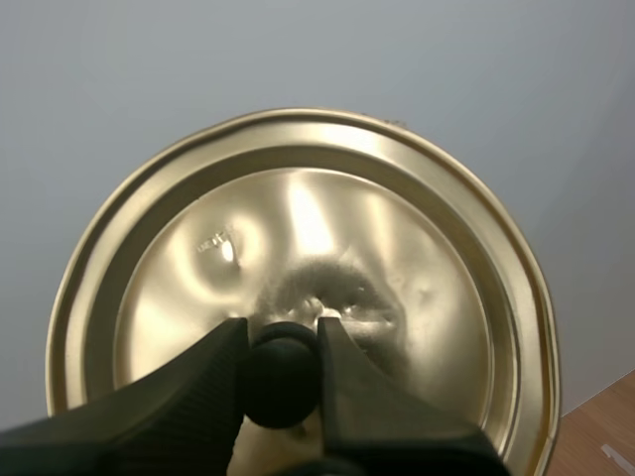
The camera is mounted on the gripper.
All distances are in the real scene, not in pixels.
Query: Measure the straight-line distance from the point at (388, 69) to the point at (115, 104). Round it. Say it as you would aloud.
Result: Twenty-two centimetres.
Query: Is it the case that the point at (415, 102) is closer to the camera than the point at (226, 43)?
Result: No.
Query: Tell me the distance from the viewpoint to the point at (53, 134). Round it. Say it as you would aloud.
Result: Twenty-seven centimetres.
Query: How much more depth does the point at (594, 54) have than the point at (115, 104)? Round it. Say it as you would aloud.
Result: Ten centimetres.
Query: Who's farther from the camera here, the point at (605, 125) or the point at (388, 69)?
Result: The point at (605, 125).
